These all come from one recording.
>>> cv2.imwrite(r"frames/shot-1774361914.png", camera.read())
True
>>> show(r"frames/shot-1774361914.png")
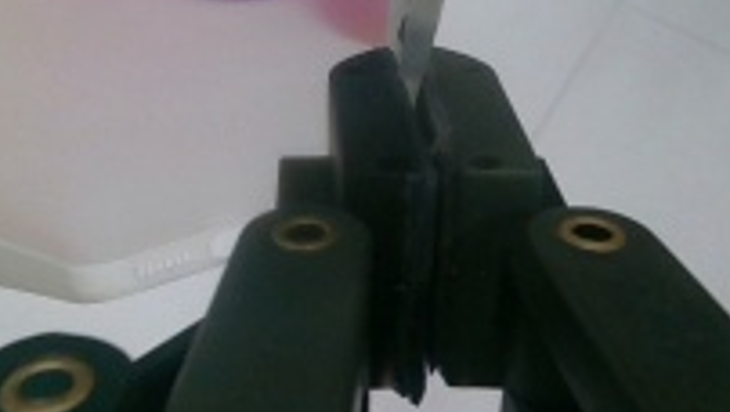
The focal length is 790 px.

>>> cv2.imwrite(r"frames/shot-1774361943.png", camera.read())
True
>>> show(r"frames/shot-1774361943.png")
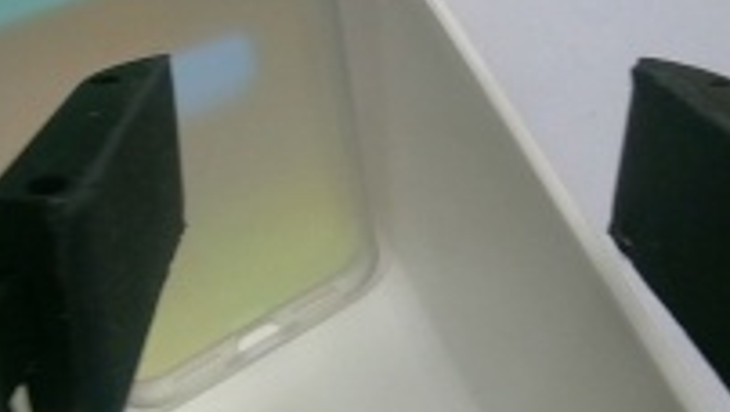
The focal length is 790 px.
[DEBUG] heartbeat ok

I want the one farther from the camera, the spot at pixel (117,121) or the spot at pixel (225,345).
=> The spot at pixel (225,345)
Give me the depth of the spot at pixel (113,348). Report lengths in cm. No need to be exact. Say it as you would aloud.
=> Eight centimetres
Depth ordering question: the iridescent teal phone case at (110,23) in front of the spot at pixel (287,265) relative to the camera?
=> Yes
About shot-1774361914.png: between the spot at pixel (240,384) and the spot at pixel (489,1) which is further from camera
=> The spot at pixel (489,1)
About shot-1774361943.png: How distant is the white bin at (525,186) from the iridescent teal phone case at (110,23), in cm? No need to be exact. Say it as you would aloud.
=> Eight centimetres
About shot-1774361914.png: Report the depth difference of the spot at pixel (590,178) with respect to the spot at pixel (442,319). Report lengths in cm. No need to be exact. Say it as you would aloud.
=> Twenty-three centimetres
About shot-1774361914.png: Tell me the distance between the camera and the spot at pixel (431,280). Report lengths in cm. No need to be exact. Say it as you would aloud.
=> Nine centimetres
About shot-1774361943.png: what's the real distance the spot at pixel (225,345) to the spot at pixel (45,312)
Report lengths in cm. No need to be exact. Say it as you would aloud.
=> Thirteen centimetres
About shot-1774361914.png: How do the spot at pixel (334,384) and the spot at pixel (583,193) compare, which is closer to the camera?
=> The spot at pixel (334,384)
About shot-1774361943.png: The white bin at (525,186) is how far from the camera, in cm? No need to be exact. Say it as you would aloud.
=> Fourteen centimetres
